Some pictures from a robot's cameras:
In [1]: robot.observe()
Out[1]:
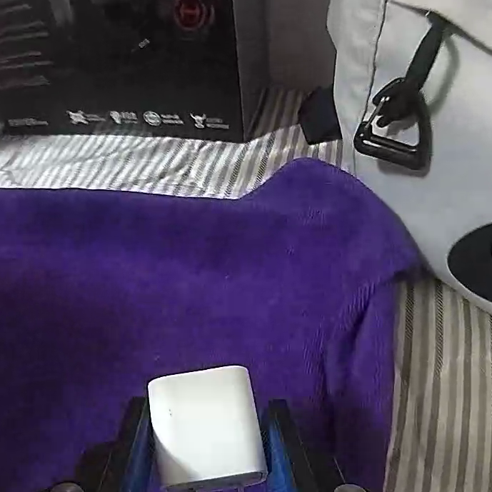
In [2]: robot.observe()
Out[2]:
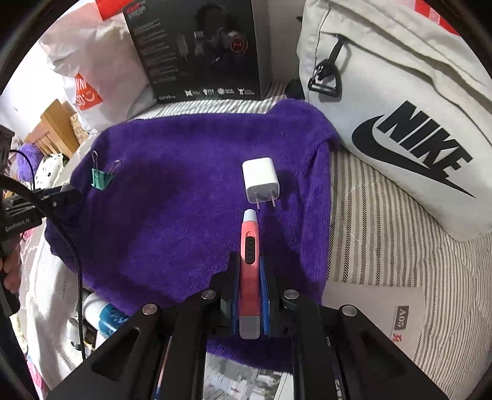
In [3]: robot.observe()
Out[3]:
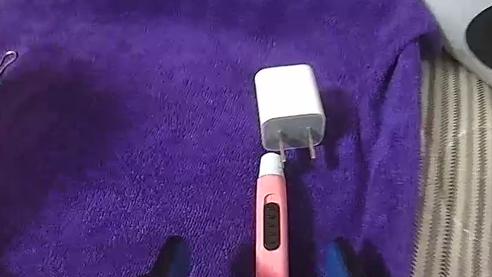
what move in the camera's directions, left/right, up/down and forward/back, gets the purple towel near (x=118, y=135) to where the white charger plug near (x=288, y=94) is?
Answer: 8.6 centimeters right, 1.6 centimeters up, 2.8 centimeters back
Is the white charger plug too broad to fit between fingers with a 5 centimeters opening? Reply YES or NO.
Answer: NO
